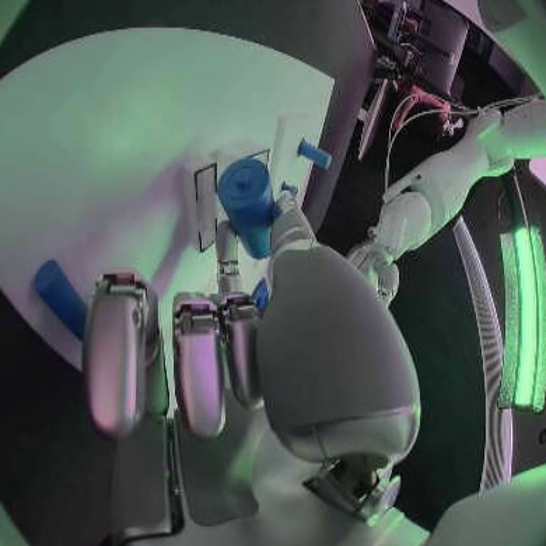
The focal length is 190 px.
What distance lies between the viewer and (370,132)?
4.371 ft

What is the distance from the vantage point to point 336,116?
32.9 cm

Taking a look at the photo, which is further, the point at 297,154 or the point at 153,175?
the point at 297,154

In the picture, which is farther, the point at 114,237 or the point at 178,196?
the point at 178,196

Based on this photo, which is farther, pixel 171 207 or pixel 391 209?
pixel 391 209

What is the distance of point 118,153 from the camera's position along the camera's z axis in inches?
2.57

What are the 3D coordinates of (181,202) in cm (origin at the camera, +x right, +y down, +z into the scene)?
(-6.2, -3.9, 11.6)

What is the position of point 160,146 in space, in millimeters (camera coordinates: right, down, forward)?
(-62, -56, 84)

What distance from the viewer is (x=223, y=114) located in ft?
0.362

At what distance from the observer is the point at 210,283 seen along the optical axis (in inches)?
7.57

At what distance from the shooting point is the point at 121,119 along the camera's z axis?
59 millimetres

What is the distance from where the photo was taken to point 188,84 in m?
0.079

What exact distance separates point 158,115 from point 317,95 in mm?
222

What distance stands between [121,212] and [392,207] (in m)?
0.389

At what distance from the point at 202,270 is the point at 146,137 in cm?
11.1

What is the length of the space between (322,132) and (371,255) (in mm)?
207

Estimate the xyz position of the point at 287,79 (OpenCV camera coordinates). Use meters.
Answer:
(0.015, -0.150, 0.146)

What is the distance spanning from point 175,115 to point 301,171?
22.4 centimetres

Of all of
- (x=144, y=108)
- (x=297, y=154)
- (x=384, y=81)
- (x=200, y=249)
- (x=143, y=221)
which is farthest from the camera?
(x=384, y=81)

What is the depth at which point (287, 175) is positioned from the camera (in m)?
0.235

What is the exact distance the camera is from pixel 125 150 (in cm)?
6.8

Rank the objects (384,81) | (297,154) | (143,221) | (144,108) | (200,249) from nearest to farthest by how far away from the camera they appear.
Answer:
(144,108)
(143,221)
(200,249)
(297,154)
(384,81)

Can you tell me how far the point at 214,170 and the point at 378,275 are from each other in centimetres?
32.0
